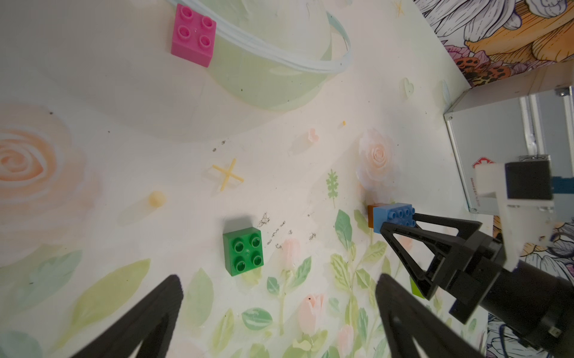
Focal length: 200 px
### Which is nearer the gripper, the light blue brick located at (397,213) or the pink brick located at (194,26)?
pink brick

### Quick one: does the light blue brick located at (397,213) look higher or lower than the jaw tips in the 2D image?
higher

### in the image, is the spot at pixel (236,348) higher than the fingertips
no

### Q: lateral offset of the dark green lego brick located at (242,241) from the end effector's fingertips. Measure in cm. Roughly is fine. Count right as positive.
-3

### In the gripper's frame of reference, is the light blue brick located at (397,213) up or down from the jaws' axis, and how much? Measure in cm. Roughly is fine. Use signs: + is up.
-8

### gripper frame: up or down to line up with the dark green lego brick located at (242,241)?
down

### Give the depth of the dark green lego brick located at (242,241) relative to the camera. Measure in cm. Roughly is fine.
18

